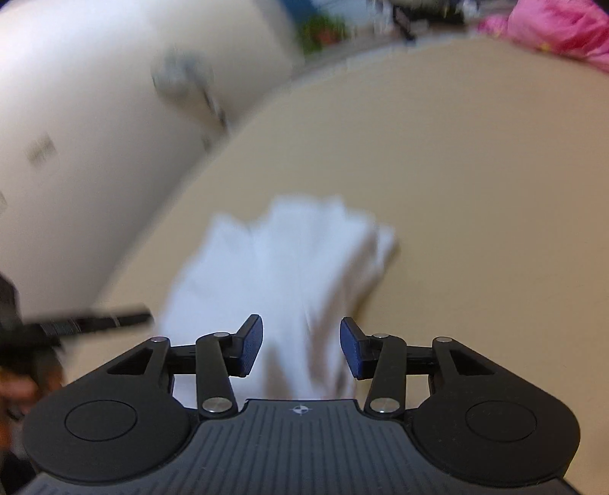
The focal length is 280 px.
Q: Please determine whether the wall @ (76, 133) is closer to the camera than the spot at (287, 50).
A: yes
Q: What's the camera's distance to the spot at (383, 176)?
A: 41.4 cm or so.
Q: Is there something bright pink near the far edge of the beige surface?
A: Yes, there is a bright pink item near the far edge on the right.
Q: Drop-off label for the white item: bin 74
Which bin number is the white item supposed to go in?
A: Bin 74
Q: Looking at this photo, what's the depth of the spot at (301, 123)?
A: Close to 81.6 cm.
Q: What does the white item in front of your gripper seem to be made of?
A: It seems to be made of soft fabric.
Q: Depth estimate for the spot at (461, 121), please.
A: Its depth is about 43.0 cm.
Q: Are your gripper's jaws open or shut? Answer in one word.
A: Open
